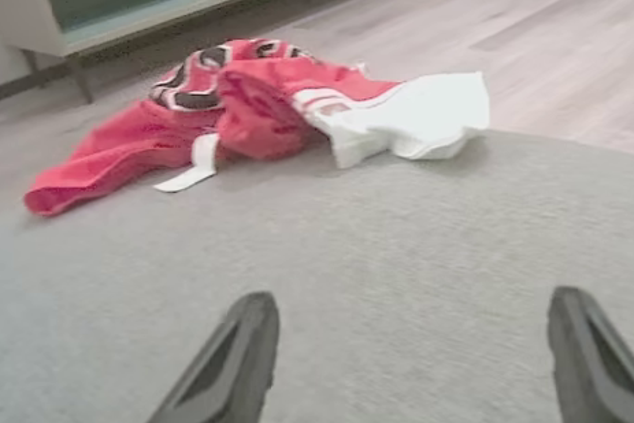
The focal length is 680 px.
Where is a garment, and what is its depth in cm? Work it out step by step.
Position in the image: (254, 95)
Endpoints: (239, 40), (257, 158)
Size in pixels = √((257 - 239)² + (158 - 40)²) = 119 px
Actual size ≈ 8.5 cm
Depth = focal length × actual size / size in pixels = 680 × 8.5 / 119 = 48.6 cm
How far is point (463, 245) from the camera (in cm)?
33.8
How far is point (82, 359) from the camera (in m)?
0.314
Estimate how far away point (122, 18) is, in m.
1.884
